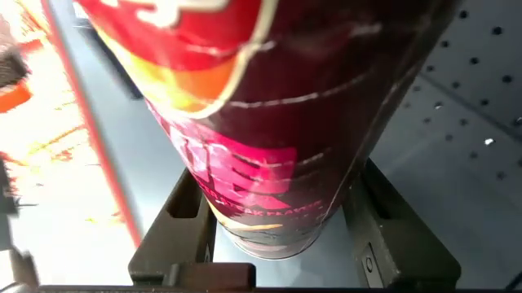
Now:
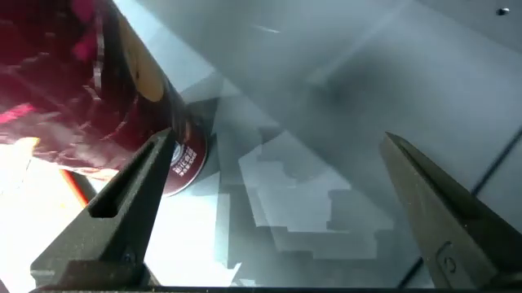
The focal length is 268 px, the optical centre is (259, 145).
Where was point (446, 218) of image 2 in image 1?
on the gripper
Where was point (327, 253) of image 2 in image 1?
out of view
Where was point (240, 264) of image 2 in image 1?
out of view
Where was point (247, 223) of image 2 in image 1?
out of view
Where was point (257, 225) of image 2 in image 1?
out of view
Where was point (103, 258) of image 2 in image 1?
on the gripper
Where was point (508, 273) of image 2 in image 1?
on the gripper
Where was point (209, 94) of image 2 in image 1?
hidden
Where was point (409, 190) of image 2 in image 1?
on the gripper
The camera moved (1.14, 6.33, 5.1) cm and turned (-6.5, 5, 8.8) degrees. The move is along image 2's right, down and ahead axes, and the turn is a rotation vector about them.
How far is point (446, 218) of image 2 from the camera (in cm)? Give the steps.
In image 1: it moves with the camera, so can't triangulate
Depth ≈ 7.9 cm
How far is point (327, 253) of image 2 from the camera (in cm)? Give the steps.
In image 1: out of view, so can't triangulate
Depth ≈ 16.9 cm
